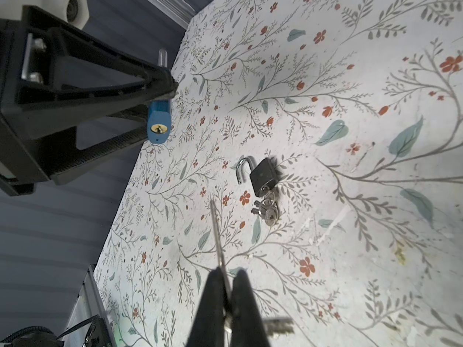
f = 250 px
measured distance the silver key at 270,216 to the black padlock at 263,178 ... 3.8 centimeters
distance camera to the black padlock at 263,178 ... 26.6 centimeters
